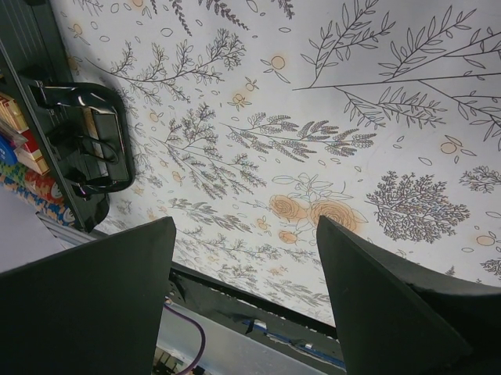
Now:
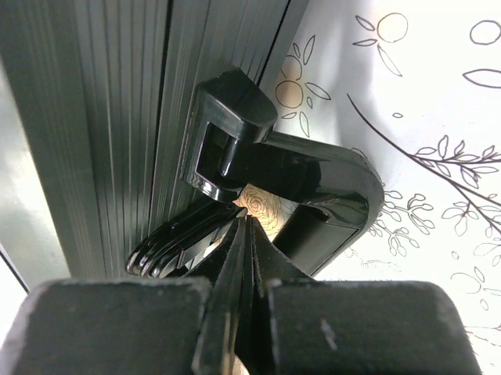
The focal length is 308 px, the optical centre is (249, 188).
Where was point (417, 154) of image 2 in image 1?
[112, 71]
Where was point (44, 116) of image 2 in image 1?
out of view
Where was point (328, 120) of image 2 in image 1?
[87, 70]
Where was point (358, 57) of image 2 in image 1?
[78, 42]
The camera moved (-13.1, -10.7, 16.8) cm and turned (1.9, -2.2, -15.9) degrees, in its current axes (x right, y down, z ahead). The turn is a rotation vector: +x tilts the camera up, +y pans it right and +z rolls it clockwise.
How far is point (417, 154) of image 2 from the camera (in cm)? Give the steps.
Match in image 1: (112, 71)
Lens distortion: small
Without the rotation = (112, 71) rotated by (-1.9, 2.2, 15.9) degrees = (162, 54)
Disparity in x = 162 − 417 = -255 px
Pixels from centre = 162 − 249 = -87 px
Depth = (focal length × move right − pixels from centre × move ahead) / disparity = (308 × (-13.1) − (-87) × 16.8) / (-255) = (-4034.8 − (-1461.6)) / (-255) = -2573.2 / (-255) = 10.1 cm
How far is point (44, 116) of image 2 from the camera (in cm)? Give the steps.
Match in image 1: out of view, so can't triangulate
Depth ≈ 5.3 cm
